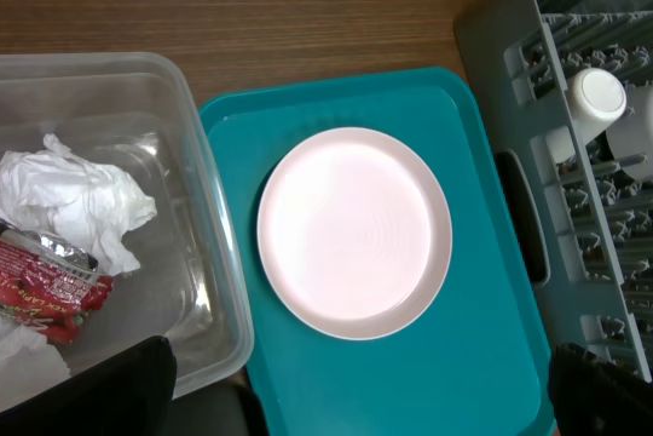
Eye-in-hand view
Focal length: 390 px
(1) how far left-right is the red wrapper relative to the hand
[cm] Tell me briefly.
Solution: Looks like 19.1 cm to the left.
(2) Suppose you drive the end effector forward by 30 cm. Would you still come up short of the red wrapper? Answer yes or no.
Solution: no
